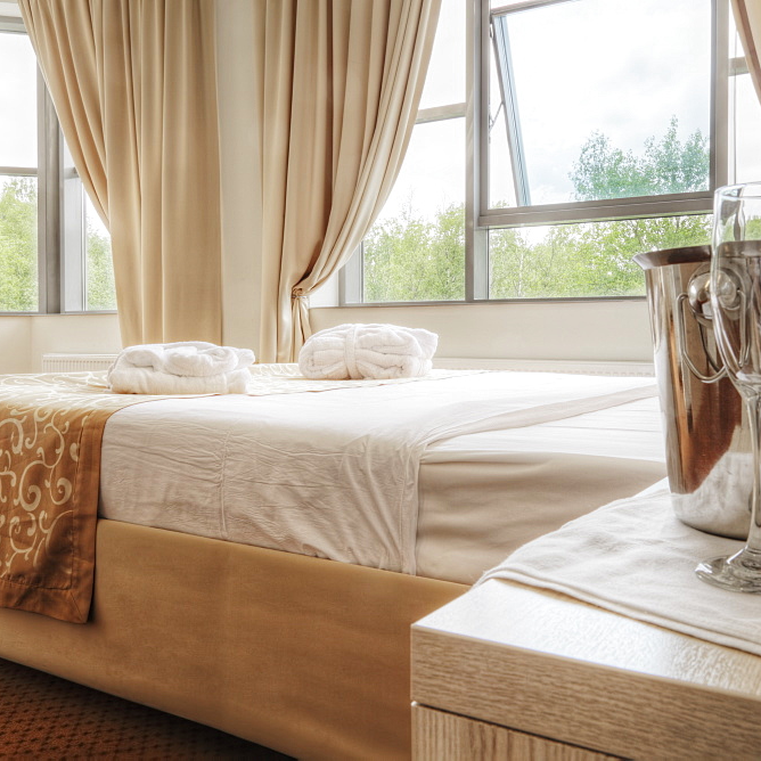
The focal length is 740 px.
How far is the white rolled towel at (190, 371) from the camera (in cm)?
181.1
